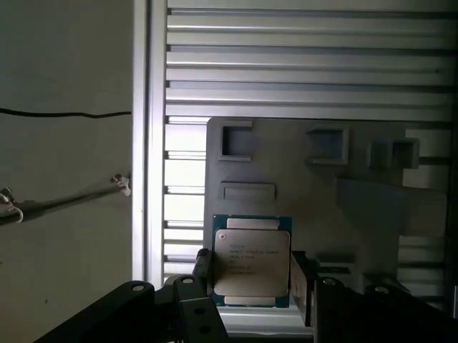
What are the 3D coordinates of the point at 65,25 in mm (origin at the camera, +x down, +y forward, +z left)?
(-599, 1118, 657)

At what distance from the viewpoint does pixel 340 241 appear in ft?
1.030

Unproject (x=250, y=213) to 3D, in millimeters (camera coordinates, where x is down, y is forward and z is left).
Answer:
(43, 313, -22)

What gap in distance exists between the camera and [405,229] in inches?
6.86

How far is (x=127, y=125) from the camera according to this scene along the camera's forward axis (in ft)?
3.717

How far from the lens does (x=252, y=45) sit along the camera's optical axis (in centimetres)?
31.1

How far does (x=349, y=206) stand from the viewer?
271 millimetres

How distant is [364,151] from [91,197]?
110.6cm

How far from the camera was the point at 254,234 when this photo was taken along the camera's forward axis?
159 mm

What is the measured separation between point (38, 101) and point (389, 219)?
133.5 centimetres

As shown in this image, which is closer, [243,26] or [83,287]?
[243,26]

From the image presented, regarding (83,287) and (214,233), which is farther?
(83,287)

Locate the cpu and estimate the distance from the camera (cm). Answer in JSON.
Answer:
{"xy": [252, 259], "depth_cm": 15.8}

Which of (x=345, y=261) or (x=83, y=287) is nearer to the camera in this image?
(x=345, y=261)

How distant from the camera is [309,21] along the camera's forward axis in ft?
1.012

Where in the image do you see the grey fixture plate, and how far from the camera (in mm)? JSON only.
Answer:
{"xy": [300, 187], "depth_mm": 311}

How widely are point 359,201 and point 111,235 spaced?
1115 millimetres

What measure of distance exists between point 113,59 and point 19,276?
0.990m

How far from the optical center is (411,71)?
0.308 m
